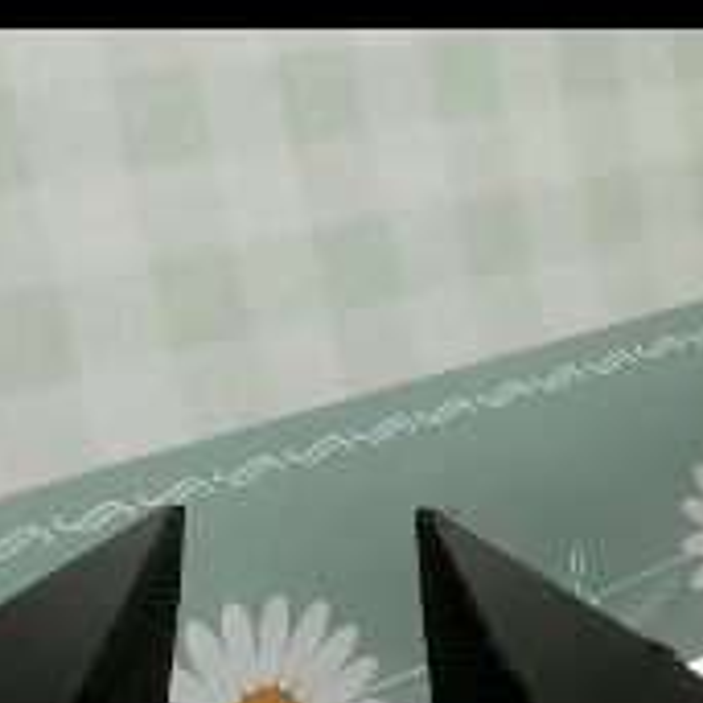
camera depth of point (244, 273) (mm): 430
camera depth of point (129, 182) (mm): 408
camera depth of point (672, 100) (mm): 544
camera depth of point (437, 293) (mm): 473
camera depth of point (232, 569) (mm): 421
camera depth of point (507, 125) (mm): 495
